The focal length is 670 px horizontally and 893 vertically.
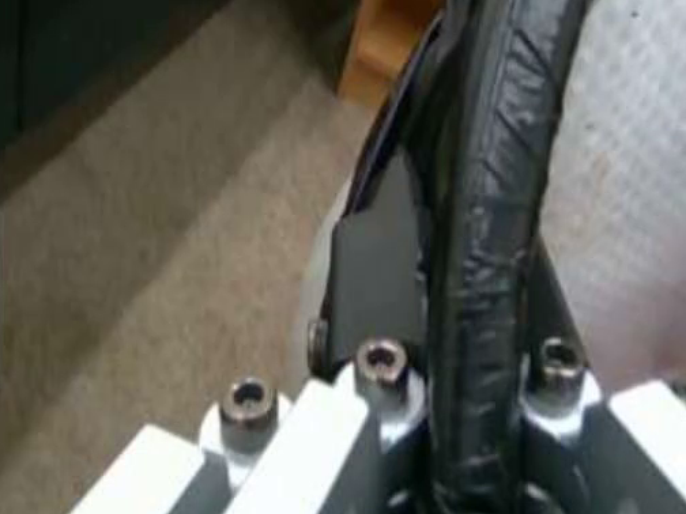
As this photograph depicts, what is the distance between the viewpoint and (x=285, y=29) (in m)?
1.07

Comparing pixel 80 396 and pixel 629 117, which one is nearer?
pixel 629 117

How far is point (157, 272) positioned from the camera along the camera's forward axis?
2.173ft

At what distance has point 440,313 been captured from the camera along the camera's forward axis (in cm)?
8.9

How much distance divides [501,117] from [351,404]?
0.03 metres

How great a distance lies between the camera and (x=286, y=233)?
763mm

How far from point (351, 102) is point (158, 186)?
0.36 meters

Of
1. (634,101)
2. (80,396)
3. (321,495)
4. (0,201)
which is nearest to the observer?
(321,495)

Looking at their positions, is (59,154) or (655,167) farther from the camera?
(59,154)

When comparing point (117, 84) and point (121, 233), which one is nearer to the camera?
point (121, 233)

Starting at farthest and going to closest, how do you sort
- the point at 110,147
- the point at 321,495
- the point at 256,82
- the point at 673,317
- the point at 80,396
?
the point at 256,82 → the point at 110,147 → the point at 80,396 → the point at 673,317 → the point at 321,495

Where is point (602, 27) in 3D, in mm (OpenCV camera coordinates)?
(44, -30, 110)

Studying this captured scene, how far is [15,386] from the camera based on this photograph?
53.8 centimetres

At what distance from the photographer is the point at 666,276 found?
0.439ft

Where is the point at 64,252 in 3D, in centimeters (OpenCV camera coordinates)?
(-26.5, -0.4, 63.6)

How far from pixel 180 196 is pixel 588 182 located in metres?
0.66

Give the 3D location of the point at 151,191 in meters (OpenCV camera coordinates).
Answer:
(-0.211, -0.056, 0.731)

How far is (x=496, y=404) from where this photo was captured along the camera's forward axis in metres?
0.09

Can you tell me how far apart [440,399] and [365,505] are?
0.55 inches

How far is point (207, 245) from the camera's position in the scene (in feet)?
2.32

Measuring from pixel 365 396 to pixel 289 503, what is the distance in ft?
0.07

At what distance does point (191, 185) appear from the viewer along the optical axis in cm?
75.9

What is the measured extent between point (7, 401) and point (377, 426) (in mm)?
521
